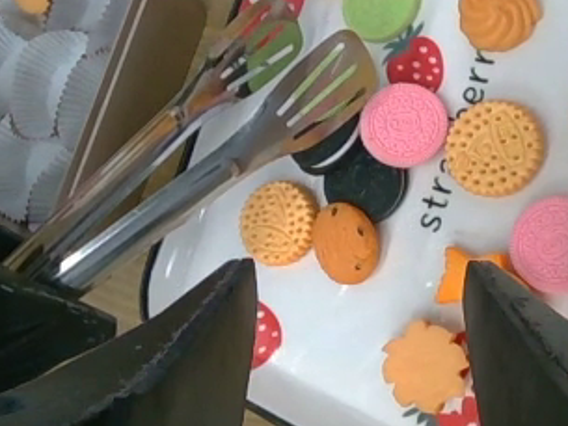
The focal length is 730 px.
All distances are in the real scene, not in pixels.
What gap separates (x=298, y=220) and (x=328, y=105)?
71 mm

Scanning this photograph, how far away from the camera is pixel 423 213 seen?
14.38 inches

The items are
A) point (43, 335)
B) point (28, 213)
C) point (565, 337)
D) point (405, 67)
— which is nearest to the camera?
point (565, 337)

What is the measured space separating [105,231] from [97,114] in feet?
0.38

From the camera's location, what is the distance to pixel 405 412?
1.172ft

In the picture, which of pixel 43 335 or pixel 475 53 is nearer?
pixel 43 335

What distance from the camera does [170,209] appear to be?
34.2 cm

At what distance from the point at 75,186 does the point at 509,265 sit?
10.06 inches

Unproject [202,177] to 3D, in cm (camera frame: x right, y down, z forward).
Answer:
(-3.7, -1.6, 33.9)

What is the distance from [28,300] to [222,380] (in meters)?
0.21

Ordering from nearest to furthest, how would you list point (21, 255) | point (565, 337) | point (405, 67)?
1. point (565, 337)
2. point (21, 255)
3. point (405, 67)

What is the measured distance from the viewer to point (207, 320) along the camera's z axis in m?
0.11

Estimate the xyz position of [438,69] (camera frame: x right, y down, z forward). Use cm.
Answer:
(8.0, -7.4, 37.1)

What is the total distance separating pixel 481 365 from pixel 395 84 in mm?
258

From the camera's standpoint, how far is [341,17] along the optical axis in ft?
1.34

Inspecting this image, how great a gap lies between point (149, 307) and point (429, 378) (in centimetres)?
18.3

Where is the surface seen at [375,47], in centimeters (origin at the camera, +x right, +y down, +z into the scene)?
(5.0, -9.1, 39.4)

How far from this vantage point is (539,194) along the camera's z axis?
33.1 centimetres

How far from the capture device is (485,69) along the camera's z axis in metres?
0.36

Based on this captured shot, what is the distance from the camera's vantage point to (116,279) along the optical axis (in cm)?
48.8

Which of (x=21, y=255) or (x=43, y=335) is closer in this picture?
(x=43, y=335)

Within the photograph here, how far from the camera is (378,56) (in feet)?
1.29
